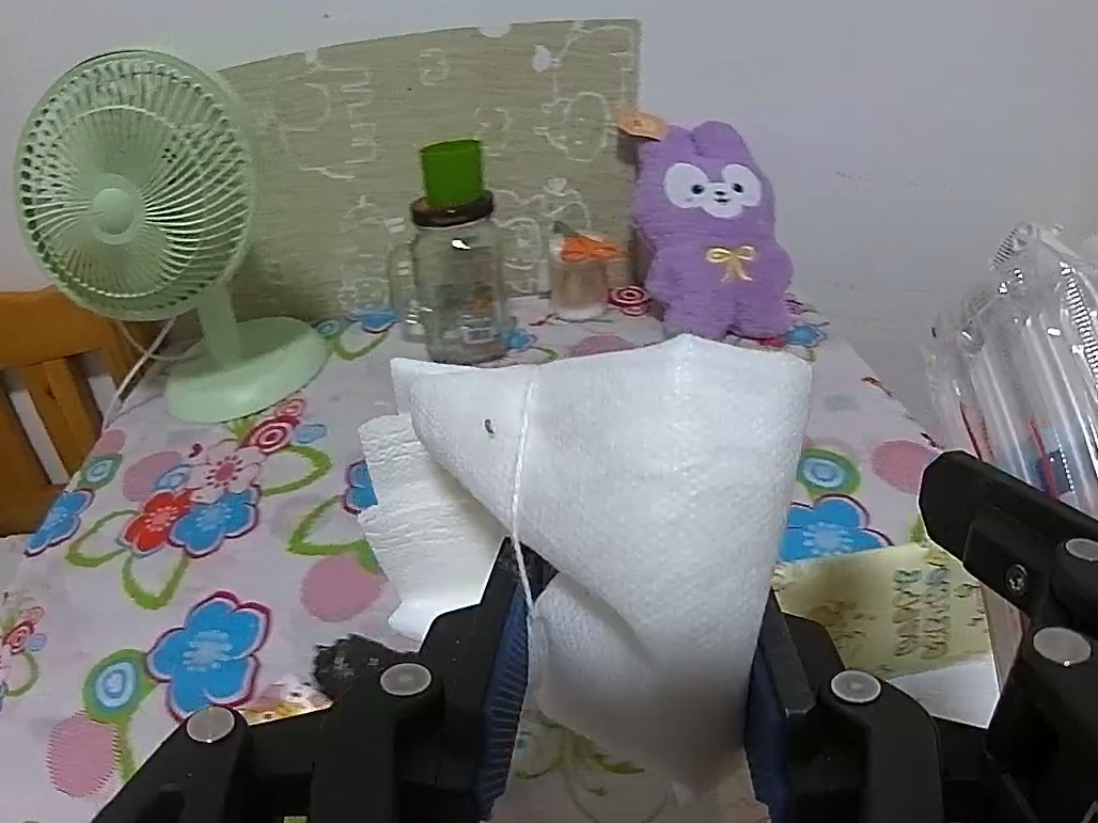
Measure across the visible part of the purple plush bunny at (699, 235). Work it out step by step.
True size ≈ 11.7 cm
Endpoints: (649, 245), (773, 222)
Size in pixels = √((773 − 649)² + (245 − 222)²) = 126 px
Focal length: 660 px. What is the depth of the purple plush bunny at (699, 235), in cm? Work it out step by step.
Depth = focal length × true size / size in pixels = 660 × 11.7 / 126 = 61.3 cm
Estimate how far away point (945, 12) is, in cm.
59.6
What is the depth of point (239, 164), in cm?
39.1
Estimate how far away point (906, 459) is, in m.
0.438
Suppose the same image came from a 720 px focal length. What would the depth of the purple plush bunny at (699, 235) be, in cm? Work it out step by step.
Depth = focal length × true size / size in pixels = 720 × 11.7 / 126 = 66.9 cm
